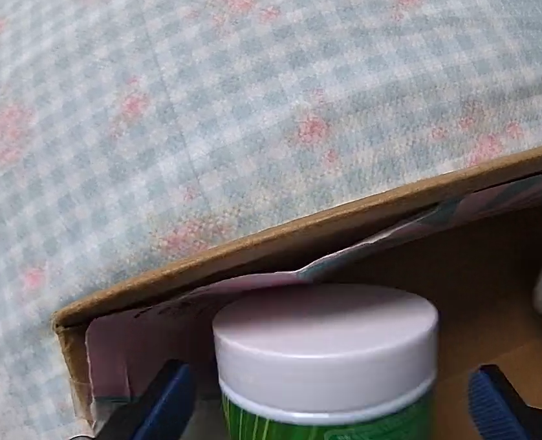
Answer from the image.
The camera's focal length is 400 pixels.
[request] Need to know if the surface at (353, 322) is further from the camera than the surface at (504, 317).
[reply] no
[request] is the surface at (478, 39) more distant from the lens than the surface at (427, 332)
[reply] yes
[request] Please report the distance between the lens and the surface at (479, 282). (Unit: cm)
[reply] approx. 15.2cm
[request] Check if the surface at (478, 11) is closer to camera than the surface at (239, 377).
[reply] no
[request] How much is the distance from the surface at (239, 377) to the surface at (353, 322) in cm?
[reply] approx. 3.2cm
